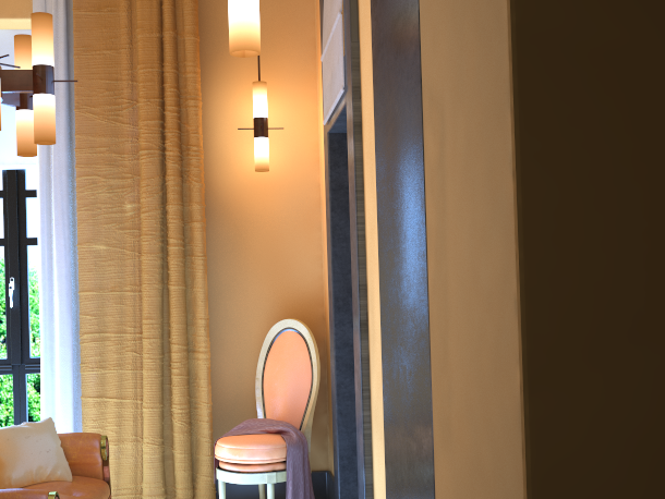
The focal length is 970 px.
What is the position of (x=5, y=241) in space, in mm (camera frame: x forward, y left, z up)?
(6059, 2032, 50)

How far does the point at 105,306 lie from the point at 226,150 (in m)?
1.20

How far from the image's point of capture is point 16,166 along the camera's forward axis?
238 inches

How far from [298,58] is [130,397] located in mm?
2308

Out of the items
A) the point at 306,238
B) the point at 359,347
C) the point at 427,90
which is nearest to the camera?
the point at 427,90

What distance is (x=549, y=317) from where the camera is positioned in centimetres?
121

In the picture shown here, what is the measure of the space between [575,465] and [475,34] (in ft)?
2.02

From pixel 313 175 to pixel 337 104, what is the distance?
1.33 meters

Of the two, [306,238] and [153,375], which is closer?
[153,375]

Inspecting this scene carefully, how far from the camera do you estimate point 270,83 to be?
237 inches

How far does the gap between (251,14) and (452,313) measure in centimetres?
143

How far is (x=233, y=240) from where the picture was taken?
5.96 m

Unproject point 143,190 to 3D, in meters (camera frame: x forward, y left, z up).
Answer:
(5.70, 1.11, 0.35)

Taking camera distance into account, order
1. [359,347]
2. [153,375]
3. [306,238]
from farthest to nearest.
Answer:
1. [306,238]
2. [153,375]
3. [359,347]

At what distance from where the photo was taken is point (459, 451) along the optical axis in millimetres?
1542

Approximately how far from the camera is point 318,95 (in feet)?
19.8

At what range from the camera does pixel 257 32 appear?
272cm

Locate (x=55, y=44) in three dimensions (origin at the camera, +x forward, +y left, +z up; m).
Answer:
(5.76, 1.63, 1.21)

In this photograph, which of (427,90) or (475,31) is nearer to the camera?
(475,31)

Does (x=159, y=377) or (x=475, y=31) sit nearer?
(x=475, y=31)

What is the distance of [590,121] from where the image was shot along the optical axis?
1223 millimetres

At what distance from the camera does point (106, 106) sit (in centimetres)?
576

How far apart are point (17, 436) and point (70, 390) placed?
0.92 metres
